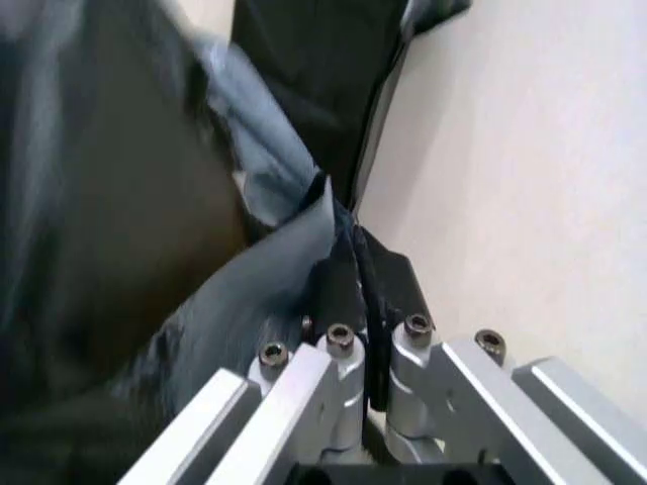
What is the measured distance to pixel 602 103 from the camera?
0.900ft

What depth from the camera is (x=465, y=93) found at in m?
0.329

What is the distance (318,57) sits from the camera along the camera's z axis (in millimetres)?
381

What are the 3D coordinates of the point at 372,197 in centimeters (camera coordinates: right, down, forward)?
(6.9, -4.5, 42.4)

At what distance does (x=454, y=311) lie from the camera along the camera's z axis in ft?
1.304

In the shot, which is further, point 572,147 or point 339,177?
point 339,177

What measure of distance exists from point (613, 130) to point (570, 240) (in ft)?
0.261

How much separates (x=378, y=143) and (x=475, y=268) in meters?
0.156

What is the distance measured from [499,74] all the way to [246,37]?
27.8 centimetres

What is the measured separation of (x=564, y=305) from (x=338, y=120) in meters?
0.288

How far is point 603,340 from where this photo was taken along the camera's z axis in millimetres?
318

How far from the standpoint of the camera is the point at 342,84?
384 mm

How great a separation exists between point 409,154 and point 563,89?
0.482 ft

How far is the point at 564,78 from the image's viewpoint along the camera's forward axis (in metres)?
0.283

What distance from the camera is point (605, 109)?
10.79 inches

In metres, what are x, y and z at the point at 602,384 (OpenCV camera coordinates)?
(0.288, 0.107, 0.329)

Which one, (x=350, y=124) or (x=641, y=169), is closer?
(x=641, y=169)

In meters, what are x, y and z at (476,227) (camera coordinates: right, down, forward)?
(0.173, -0.013, 0.357)

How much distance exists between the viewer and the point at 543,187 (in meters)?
0.313
